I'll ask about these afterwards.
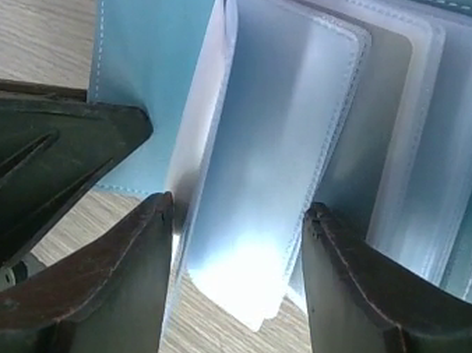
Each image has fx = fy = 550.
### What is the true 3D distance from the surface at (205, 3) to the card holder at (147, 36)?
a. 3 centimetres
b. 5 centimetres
a

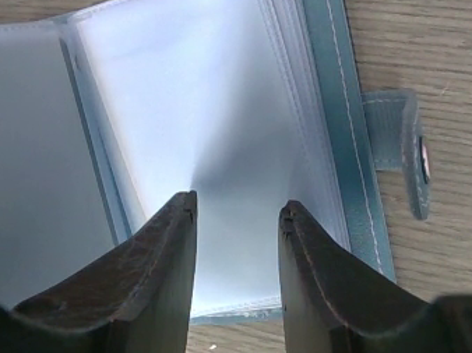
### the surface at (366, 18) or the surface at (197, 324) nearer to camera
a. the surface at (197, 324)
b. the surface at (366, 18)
b

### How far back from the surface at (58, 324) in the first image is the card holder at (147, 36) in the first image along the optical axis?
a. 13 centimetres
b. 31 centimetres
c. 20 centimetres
a

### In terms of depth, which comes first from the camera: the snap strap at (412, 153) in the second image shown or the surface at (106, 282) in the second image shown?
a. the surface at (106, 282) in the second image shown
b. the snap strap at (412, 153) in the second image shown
a

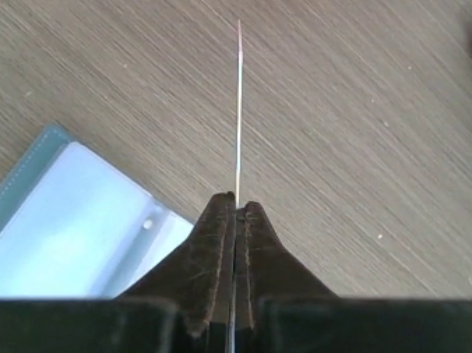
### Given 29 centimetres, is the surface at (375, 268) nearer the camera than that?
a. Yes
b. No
b

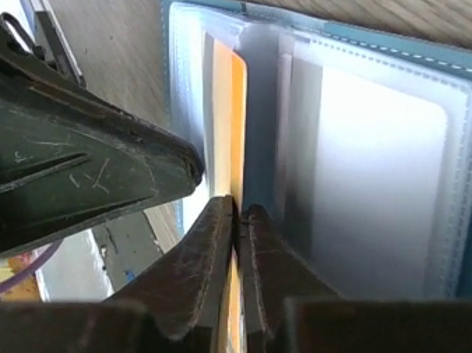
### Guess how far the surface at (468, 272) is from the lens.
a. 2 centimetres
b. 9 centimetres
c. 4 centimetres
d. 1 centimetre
b

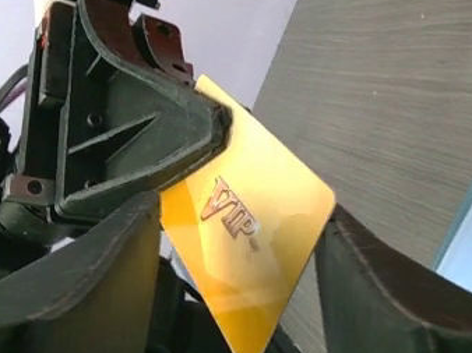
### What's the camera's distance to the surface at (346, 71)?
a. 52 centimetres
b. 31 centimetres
a

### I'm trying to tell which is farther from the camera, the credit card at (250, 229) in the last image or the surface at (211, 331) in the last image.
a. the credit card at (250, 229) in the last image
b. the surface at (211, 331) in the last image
b

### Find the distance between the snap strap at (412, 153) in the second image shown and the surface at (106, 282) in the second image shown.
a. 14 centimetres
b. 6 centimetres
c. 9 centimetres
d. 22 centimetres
c

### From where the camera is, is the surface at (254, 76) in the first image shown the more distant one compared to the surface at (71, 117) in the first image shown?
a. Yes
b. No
b

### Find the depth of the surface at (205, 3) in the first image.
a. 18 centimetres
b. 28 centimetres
a

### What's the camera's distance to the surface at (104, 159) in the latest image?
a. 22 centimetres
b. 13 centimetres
a

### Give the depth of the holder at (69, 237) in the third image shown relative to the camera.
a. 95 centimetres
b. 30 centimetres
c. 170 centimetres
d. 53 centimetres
b

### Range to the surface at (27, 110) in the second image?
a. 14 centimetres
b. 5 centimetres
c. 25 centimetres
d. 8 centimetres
a

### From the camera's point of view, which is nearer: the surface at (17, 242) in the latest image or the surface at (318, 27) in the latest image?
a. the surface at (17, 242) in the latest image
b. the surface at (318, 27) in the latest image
a

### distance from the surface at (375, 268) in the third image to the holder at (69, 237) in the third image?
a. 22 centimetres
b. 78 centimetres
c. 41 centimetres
a

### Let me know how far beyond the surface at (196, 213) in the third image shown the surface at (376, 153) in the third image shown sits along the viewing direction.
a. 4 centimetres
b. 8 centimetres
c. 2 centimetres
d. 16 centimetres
b

